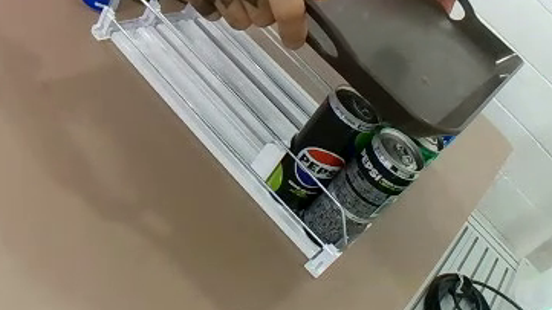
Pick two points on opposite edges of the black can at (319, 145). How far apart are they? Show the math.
Real size ≈ 5.2 cm
Edges: (301, 129), (342, 167)
Apparent size = √((342 - 301)² + (167 - 129)²) = 56 px
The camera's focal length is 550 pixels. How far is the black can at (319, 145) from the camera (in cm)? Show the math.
Depth = focal length × real size / apparent size = 550 × 5.2 / 56 = 51.1 cm
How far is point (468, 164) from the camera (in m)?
0.92
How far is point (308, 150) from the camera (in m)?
0.52
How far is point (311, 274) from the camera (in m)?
0.54
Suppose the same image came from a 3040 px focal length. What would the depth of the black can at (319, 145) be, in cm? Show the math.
Depth = focal length × real size / apparent size = 3040 × 5.2 / 56 = 282.3 cm
